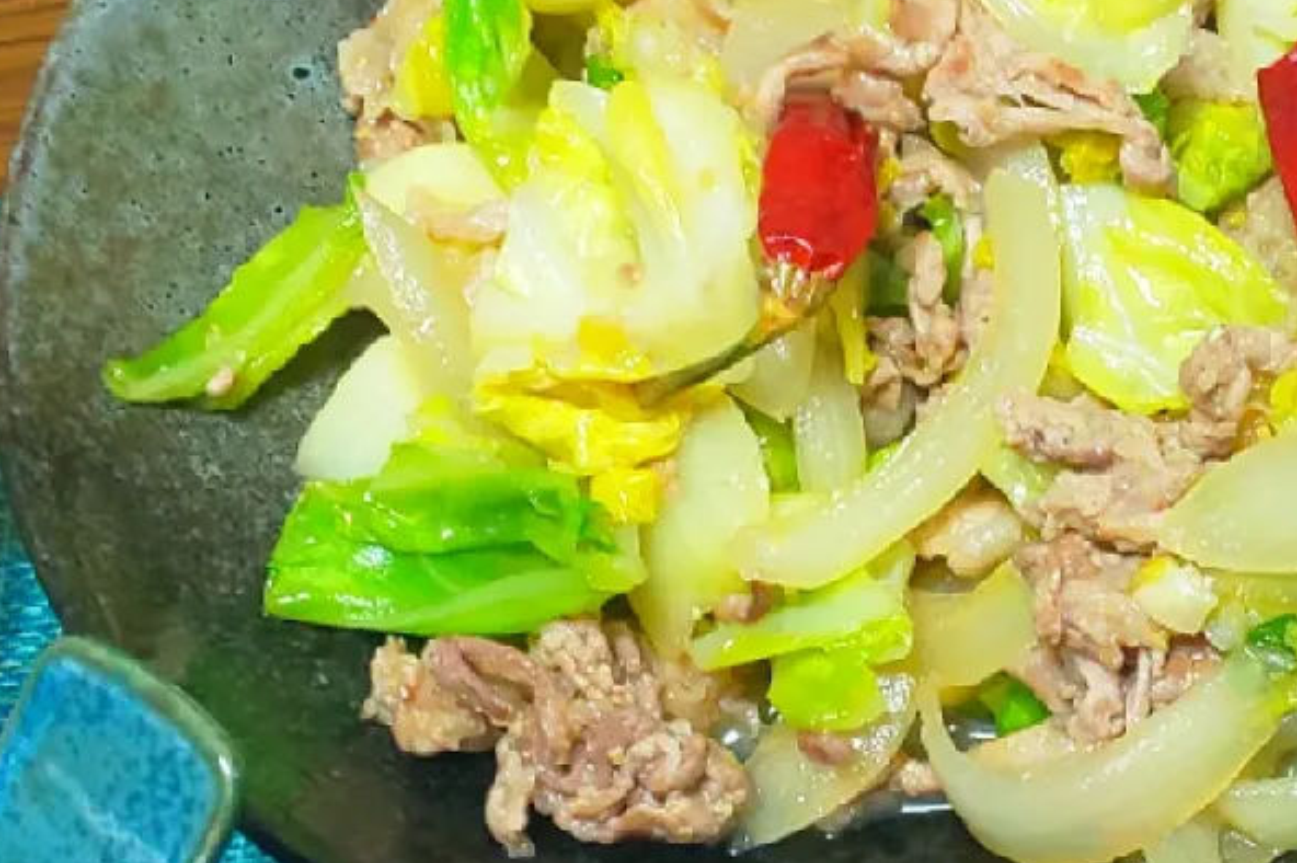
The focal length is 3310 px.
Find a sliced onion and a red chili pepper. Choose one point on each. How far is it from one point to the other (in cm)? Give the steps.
Sliced onion: pixel (956, 408), depth ≈ 47.3 cm
Red chili pepper: pixel (816, 198), depth ≈ 46.7 cm
Gap in the image plane ≈ 3.6 cm
Depth gap = 47.3 − 46.7 = 0.6 cm
Straight-line distance = √(gap in the image plane² + depth gap²) = √(3.6² + 0.6²) = 3.6 cm
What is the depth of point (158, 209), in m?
0.518
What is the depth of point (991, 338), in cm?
47.7
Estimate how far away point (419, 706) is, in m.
0.470
